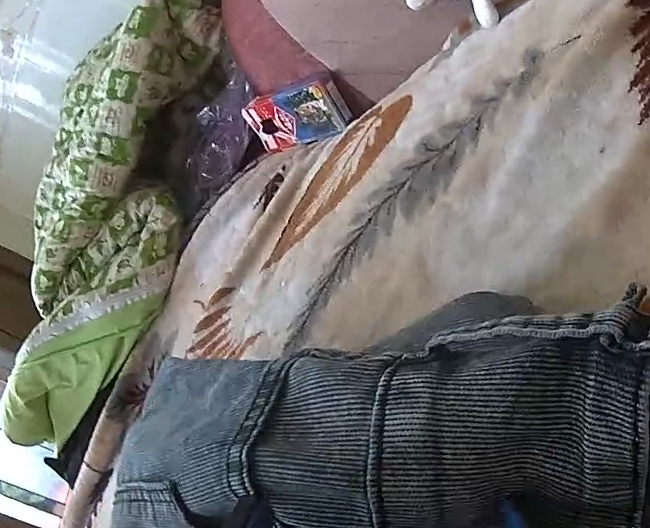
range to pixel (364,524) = 0.119 m
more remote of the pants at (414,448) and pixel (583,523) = the pants at (414,448)
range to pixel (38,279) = 0.562 m
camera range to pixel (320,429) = 0.130 m
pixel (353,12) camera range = 0.393 m
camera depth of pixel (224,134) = 0.568 m
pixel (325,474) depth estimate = 0.124 m
